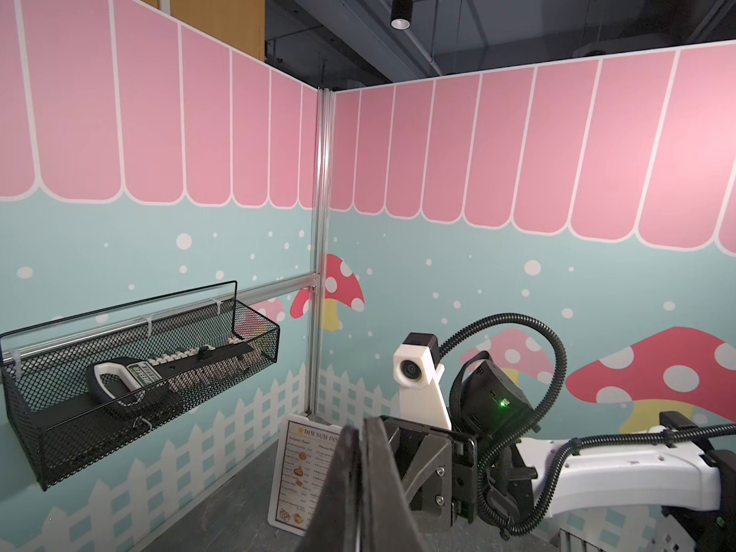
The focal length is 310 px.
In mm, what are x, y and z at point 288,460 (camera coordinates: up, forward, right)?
(-371, 667, -174)

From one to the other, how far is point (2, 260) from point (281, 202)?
1.713 ft

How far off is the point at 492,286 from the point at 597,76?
0.418 meters

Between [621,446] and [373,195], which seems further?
[373,195]

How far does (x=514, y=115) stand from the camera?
64.7cm

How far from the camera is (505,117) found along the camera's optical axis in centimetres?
65.5

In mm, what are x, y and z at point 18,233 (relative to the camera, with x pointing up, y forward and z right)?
(55, 406, -486)

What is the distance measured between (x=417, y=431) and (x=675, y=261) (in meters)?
0.603

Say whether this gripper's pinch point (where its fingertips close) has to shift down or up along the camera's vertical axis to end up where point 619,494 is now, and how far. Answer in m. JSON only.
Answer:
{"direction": "down", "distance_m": 0.156}

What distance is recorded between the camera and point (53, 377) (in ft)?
1.448

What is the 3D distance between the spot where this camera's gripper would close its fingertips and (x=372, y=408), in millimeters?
921

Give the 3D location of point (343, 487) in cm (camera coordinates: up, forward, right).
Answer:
(-4.3, 6.9, -0.6)

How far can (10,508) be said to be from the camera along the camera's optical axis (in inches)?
17.58

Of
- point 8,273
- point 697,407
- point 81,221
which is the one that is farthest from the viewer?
point 697,407

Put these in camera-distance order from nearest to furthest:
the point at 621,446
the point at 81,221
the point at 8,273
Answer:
the point at 621,446, the point at 8,273, the point at 81,221

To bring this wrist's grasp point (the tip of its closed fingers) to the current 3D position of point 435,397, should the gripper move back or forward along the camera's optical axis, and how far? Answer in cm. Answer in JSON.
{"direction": "forward", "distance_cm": 18.8}

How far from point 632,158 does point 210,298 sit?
0.866 meters

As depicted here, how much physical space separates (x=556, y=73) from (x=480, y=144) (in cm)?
17.1

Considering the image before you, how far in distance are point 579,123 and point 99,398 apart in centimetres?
91.1

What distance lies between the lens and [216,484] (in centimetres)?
76.7

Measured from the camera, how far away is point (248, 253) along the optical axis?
75.4 cm

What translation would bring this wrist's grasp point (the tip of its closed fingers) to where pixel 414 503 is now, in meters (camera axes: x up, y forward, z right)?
(-0.104, 0.130, 0.036)

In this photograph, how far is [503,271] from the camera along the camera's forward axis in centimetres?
70.9

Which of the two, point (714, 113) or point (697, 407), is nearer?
point (714, 113)

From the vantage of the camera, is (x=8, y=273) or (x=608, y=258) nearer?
(x=8, y=273)

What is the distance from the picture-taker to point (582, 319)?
651 millimetres

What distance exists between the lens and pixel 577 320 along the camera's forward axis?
0.654 meters
